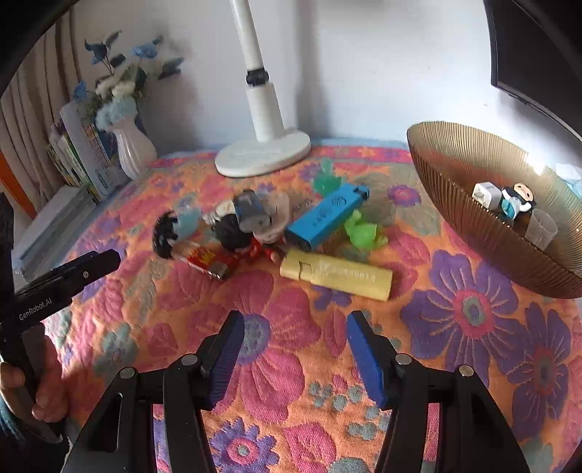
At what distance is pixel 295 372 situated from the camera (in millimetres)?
119

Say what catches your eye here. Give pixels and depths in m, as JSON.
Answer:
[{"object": "gold bowl", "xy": [479, 227], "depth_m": 0.098}]

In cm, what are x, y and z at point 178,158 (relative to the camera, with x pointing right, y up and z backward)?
(-24.6, 21.0, -39.9)

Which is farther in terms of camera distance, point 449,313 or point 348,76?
point 348,76

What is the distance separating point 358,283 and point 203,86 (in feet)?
1.537

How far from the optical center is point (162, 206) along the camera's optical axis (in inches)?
10.78

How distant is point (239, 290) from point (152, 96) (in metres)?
0.549

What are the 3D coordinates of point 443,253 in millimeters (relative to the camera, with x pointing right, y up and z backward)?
(123, 2, -156)

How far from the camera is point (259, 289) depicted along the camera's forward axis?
16.3cm

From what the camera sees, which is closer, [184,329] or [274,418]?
[274,418]

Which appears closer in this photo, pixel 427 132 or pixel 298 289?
pixel 298 289

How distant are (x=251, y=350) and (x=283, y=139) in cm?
31.7

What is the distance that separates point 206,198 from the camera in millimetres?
265

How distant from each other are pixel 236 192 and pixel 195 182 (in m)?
0.096

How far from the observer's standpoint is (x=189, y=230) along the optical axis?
0.222 meters

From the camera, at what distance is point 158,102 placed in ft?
1.226

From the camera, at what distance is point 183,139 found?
454mm

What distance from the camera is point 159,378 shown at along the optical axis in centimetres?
6.1
